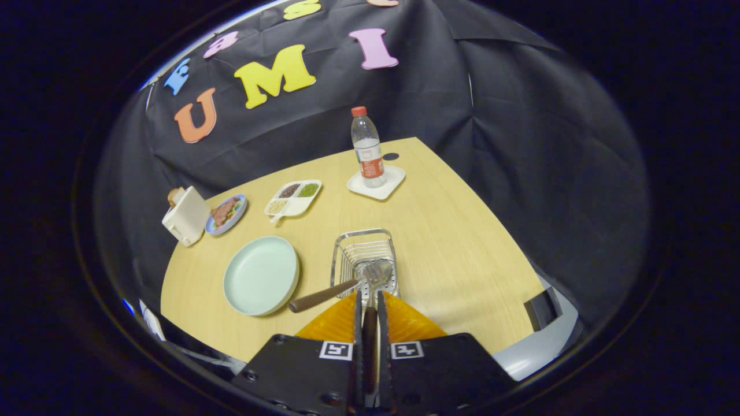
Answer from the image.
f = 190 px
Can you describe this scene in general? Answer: A gripper reaches over a light wooden table set with tableware, food, a bottle and a metal wire basket. Behind the table hangs a dark cloth decorated with large colorful letters.
Report the depth value at the counter @ (x=462, y=260). I need it in m. Answer: 0.272
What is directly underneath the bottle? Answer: A white square dish or coaster.
Of the two, the white divided tray @ (x=293, y=198) and the plate @ (x=260, y=275), which one is farther back? Answer: white divided tray
What's the distance to pixel (x=419, y=117) from the camera position (m)? Answer: 0.753
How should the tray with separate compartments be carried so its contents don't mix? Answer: Keep it level and move slowly.
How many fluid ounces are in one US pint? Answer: 16 fluid ounces
